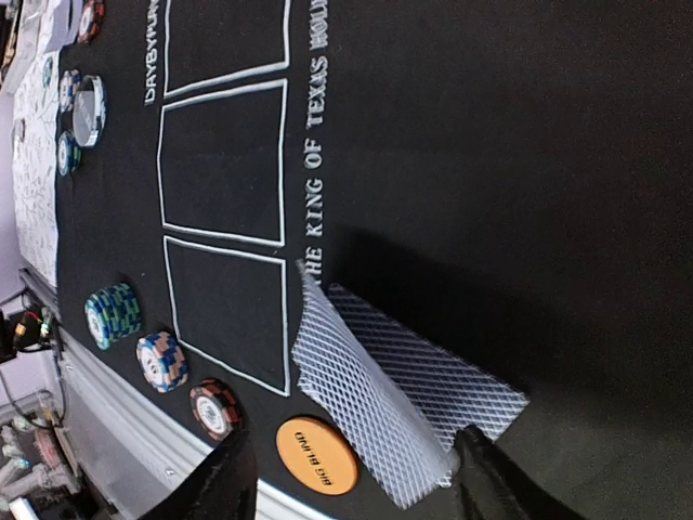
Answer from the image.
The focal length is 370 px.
- Depth reading at the surface at column 61, row 166, in cm?
- 26.8 centimetres
- Distance of the surface at column 447, row 26 relative to the surface at column 452, row 208, in cm?
- 6.1 centimetres
- Where along the depth axis is the surface at column 603, row 190, counting from the camera, in cm?
- 8.9 centimetres
- I need to know which of the surface at column 156, row 199 and the surface at column 447, row 26 is farther from the camera.
- The surface at column 156, row 199
- Identify the one closer to the camera: the surface at column 75, row 44 or the surface at column 452, row 208.
- The surface at column 452, row 208
- Looking at this photo, what's the depth of the surface at column 341, row 433, in cm?
- 16.0 centimetres
- Based on this photo, what's the distance between the surface at column 156, row 199 and the surface at column 341, row 433, in cm?
- 16.8 centimetres
